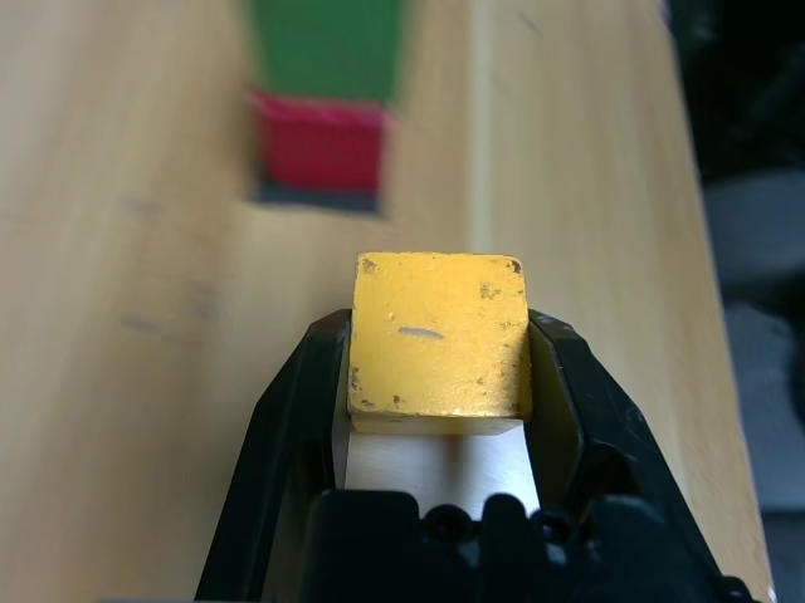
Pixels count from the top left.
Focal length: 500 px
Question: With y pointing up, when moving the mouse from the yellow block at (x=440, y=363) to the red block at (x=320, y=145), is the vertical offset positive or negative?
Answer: positive

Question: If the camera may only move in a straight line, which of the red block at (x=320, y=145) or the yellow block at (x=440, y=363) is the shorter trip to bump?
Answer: the yellow block

